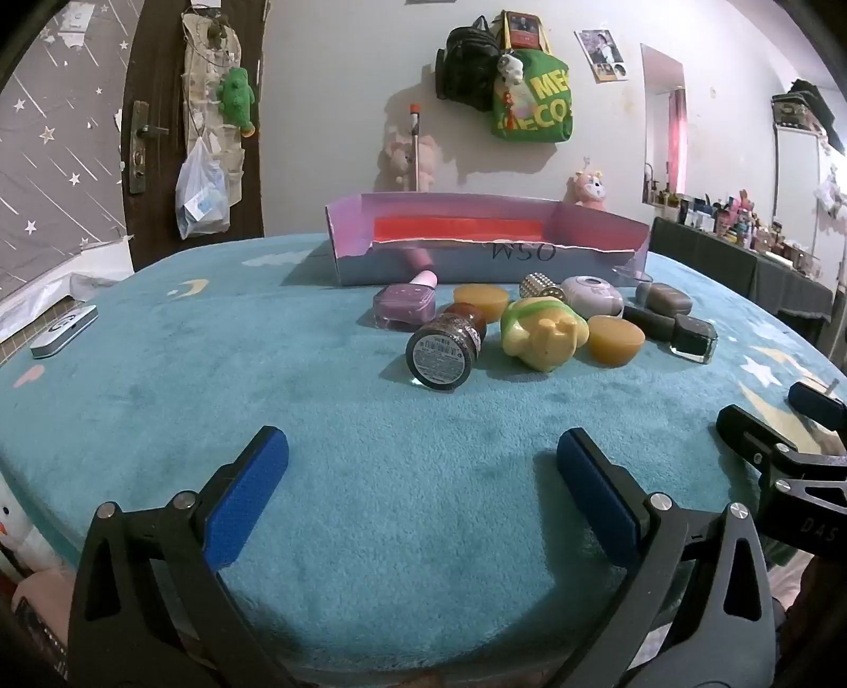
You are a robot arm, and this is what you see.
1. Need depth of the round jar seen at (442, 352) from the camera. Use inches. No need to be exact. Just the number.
6
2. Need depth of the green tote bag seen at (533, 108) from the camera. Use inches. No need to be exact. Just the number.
36
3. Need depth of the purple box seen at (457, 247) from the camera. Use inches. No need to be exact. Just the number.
10
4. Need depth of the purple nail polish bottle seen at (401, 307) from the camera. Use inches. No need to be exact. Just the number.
8
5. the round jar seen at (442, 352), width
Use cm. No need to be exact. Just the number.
3
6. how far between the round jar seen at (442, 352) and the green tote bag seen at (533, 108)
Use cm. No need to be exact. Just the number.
121
